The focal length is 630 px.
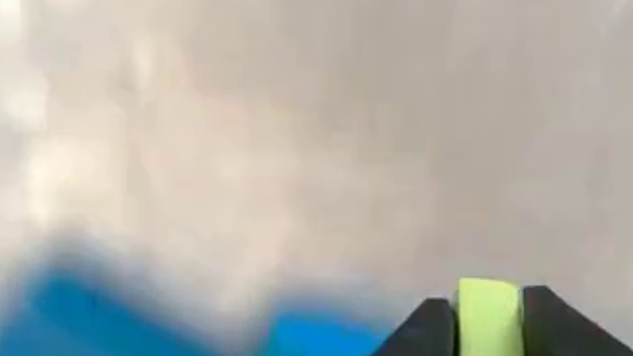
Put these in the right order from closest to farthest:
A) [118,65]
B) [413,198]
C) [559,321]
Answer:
[559,321]
[118,65]
[413,198]

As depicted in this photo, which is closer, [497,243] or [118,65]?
[118,65]

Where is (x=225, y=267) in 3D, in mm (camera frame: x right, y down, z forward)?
(-23, 23, 166)

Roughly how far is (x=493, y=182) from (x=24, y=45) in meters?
0.113

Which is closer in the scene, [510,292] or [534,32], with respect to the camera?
[510,292]

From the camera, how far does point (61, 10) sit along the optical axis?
135mm

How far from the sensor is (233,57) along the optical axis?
0.143m

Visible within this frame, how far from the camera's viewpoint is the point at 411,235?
0.169 meters

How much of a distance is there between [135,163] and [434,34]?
7.4 centimetres

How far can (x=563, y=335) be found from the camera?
0.080 meters

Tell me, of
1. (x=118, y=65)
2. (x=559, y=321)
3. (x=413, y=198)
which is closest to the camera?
(x=559, y=321)

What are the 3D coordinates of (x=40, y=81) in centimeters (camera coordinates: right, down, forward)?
(-5.6, -2.0, 14.0)

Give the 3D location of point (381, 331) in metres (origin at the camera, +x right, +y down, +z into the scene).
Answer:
(0.019, 0.045, 0.181)

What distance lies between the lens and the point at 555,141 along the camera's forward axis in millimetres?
162

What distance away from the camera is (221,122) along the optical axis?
0.149m

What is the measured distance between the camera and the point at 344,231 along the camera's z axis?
0.544 feet

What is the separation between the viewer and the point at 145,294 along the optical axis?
0.546 feet

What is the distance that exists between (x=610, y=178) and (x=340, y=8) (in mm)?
90

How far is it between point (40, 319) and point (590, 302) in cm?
15.5

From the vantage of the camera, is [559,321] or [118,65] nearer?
[559,321]

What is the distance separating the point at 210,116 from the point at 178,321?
0.058m

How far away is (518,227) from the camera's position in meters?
0.173

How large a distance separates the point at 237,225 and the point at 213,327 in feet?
0.105
